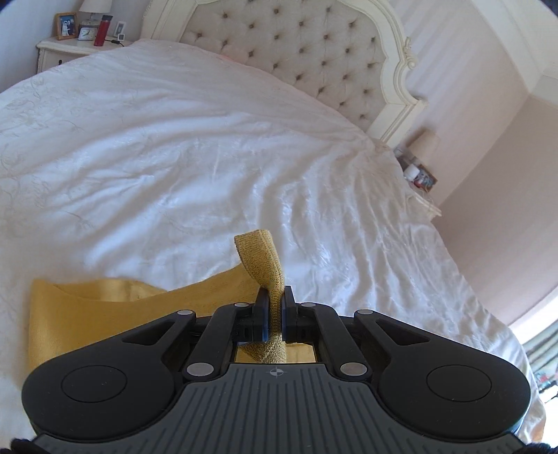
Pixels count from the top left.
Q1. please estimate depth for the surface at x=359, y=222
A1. around 72.6 centimeters

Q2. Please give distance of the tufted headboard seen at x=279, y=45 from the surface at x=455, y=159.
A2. around 171.4 centimeters

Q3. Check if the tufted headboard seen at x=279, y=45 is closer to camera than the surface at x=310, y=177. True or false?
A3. false

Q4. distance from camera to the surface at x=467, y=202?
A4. around 184.6 centimeters

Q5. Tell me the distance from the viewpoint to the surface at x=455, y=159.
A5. around 181.1 centimeters

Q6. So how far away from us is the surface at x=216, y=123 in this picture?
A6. around 65.7 centimeters

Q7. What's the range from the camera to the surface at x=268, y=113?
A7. around 88.2 centimeters

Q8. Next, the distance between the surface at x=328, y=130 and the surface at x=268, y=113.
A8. around 35.3 centimeters

